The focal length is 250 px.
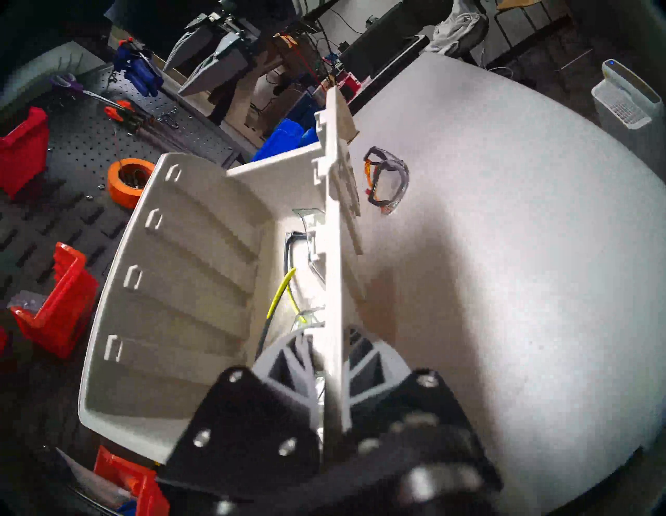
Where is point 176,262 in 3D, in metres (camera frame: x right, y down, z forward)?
(-0.127, 0.003, 0.196)

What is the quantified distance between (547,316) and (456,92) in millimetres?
406

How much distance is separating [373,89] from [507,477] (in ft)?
3.50

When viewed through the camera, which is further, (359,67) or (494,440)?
(359,67)

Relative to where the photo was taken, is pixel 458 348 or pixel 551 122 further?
pixel 551 122

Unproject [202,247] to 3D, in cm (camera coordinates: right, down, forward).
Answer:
(-11.6, -1.0, 21.9)

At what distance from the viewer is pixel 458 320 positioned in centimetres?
18.9

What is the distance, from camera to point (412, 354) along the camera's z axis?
20.3cm

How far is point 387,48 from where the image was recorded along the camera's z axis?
2.774 ft

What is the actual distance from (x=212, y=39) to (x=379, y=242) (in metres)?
0.35

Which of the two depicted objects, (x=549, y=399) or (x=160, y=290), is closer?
(x=549, y=399)

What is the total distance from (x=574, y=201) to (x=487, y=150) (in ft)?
0.42

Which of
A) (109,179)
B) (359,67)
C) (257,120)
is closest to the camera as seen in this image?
(109,179)

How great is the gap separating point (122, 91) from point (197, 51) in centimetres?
54.2

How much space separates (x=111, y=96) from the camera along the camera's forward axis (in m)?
0.53

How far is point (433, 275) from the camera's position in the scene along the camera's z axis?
0.23 m

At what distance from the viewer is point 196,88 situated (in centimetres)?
24.2

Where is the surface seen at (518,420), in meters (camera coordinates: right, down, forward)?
(0.108, 0.093, 0.124)

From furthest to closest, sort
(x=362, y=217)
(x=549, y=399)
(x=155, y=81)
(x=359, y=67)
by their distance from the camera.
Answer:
(x=359, y=67) > (x=155, y=81) > (x=362, y=217) > (x=549, y=399)

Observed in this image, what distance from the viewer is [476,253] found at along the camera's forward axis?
8.22 inches

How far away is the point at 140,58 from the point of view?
0.51m

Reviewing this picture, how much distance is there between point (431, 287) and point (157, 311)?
0.736 feet

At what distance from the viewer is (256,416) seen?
6.2 centimetres
